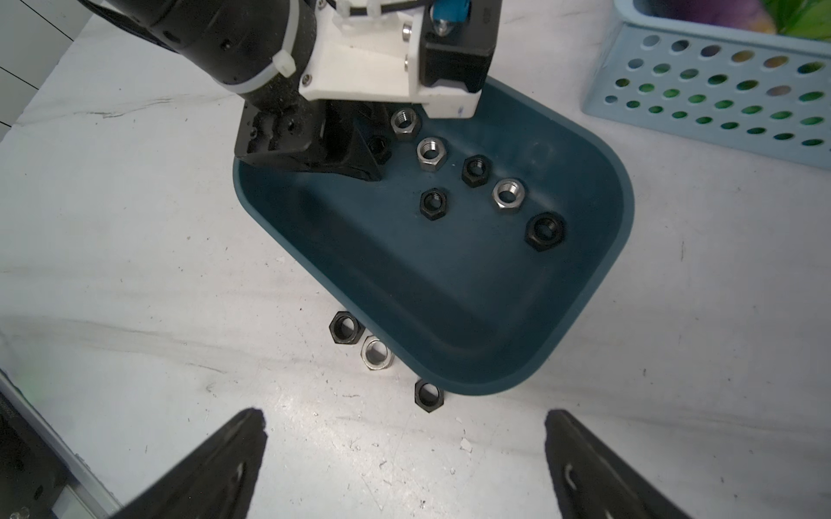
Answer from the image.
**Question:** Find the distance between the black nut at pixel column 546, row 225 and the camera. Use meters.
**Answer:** It's 0.224 m away.

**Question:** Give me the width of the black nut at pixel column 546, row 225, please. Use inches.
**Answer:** I'd estimate 1.2 in.

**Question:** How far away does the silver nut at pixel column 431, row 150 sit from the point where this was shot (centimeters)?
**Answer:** Looks like 25.7 cm.

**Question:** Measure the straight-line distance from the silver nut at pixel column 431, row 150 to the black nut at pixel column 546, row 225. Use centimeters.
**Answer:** My estimate is 11.3 cm.

